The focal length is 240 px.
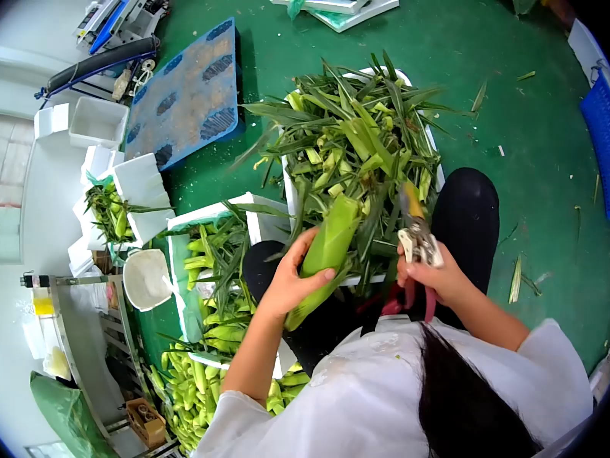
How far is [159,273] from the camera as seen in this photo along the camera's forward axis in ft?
4.444

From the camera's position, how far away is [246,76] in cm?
110.8

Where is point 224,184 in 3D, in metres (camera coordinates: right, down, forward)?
(-0.415, -0.228, 1.148)

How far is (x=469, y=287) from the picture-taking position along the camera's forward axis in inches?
10.35

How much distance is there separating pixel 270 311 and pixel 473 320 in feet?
1.054

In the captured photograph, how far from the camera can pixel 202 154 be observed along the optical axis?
1.222 metres

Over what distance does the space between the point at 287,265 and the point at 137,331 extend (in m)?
2.053

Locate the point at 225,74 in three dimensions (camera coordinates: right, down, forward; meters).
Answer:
(-0.404, -0.821, 0.992)

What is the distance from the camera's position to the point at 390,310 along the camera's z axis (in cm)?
60.7

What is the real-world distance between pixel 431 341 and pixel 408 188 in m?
0.194

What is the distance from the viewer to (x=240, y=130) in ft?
3.662

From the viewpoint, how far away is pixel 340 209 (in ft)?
0.966

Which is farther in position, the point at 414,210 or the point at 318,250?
the point at 318,250

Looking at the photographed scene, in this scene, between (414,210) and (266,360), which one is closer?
(414,210)

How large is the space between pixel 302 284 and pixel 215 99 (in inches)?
43.45

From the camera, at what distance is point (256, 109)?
2.117 feet

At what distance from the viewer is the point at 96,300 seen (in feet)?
4.480

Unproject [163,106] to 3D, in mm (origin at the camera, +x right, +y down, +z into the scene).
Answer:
(-954, -838, 1222)

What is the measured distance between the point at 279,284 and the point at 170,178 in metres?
1.375

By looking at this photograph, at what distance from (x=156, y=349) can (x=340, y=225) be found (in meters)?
1.937
